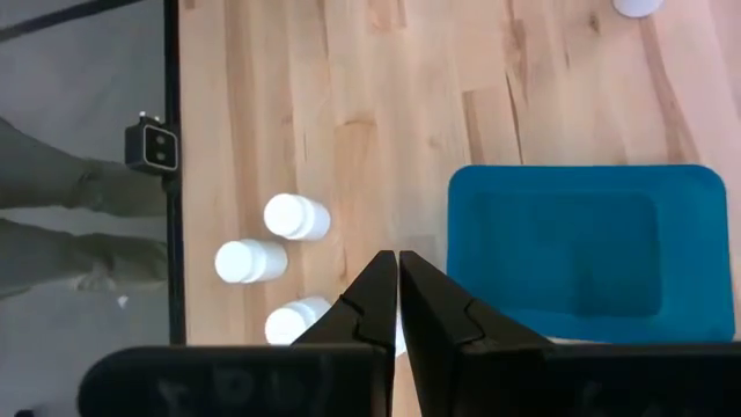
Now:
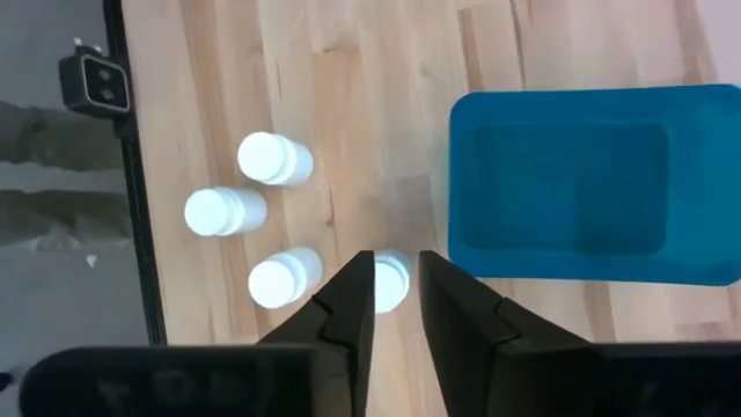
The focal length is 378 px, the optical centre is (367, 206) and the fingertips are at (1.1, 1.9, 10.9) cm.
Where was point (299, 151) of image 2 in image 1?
[317, 211]
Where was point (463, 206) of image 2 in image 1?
[465, 265]
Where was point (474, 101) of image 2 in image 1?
[473, 172]
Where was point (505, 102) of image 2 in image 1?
[503, 173]
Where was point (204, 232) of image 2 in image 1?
[230, 279]
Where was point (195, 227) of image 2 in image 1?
[222, 275]
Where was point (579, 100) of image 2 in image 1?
[570, 172]
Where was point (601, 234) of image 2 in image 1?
[598, 296]
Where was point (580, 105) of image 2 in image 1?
[572, 177]
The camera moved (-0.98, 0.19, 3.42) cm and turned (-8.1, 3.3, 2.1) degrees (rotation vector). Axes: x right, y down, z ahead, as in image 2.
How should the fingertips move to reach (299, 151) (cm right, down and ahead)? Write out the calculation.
Same point in image 1: (317, 211)
Lens distortion: small
Without the rotation = (317, 211) rotated by (8.1, -3.3, -2.1) degrees = (293, 159)
Shift in y = 159 - 151 = 8 px, too small to triangulate
Depth: about 30.6 cm
Right of the camera = (x - centre x) * depth / focal length = (299 - 367) * 30.6 / 378 = -5.5 cm
Down from the camera = (y - centre y) * depth / focal length = (151 - 206) * 30.6 / 378 = -4.5 cm
Offset = (right, down, depth) - fingertips = (-5.5, -4.5, 30.6) - (1.1, 1.9, 10.9) = (-6.6, -6.4, 19.7) cm
If I closed now, would that point be between the fingertips? no
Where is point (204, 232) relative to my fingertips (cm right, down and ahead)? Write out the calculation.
Same point in image 1: (230, 279)
Lens distortion: small
Without the rotation = (230, 279) rotated by (8.1, -3.3, -2.1) degrees = (209, 231)
Shift in x = 209 - 204 = 5 px, too small to triangulate
Depth: about 28.2 cm
Right of the camera = (x - centre x) * depth / focal length = (204 - 367) * 28.2 / 378 = -12.2 cm
Down from the camera = (y - centre y) * depth / focal length = (232 - 206) * 28.2 / 378 = 1.9 cm
Offset = (right, down, depth) - fingertips = (-12.2, 1.9, 28.2) - (1.1, 1.9, 10.9) = (-13.3, 0.0, 17.3) cm
If I closed now, would that point be between the fingertips? no
